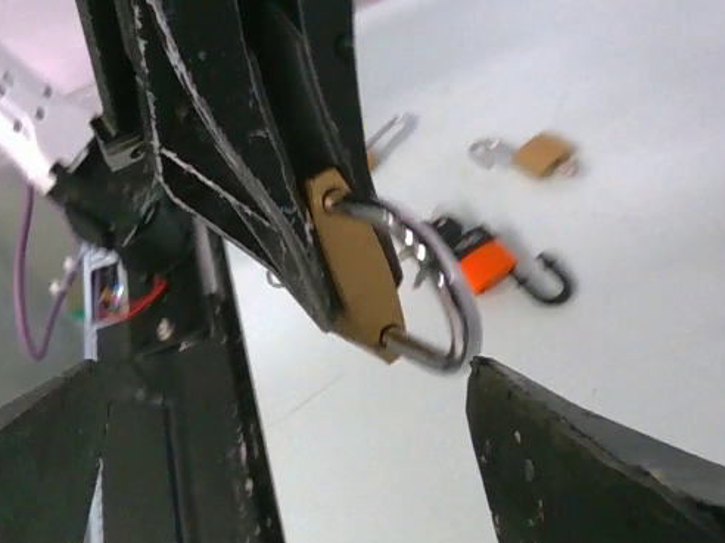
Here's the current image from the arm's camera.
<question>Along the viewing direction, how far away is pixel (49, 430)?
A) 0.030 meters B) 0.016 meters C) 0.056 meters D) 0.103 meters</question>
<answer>D</answer>
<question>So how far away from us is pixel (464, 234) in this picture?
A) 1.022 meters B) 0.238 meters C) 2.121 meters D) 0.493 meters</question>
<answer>D</answer>
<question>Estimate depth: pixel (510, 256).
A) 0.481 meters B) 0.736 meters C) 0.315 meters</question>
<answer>A</answer>
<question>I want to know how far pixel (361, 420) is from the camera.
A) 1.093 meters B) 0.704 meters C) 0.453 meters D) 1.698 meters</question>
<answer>C</answer>
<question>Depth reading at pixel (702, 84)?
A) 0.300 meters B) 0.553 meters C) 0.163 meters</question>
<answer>B</answer>
